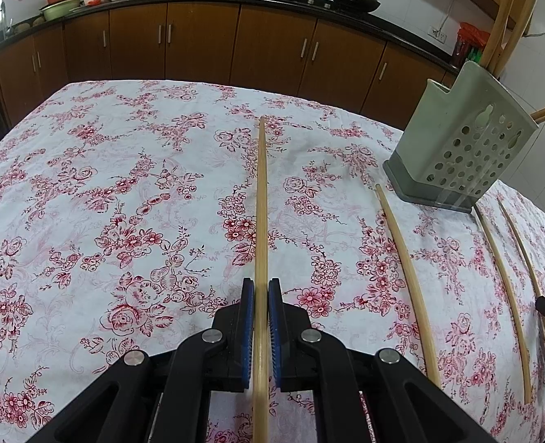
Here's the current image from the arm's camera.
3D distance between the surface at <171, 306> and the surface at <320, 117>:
10.2 inches
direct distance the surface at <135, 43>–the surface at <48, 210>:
56.2 inches
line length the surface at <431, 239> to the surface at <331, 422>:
7.7 inches
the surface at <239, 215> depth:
6.4 inches
